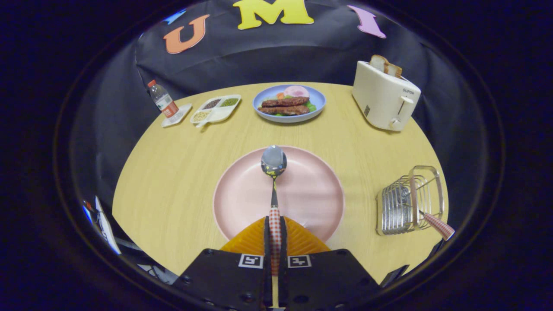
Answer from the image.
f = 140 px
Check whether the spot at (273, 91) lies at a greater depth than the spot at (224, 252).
Yes.
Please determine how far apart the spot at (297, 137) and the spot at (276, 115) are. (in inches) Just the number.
3.4
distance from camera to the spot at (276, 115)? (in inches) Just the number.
12.7
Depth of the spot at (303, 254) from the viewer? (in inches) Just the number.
2.8
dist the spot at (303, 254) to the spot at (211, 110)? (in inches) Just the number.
17.7
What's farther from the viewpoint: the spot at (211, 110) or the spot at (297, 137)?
spot at (211, 110)
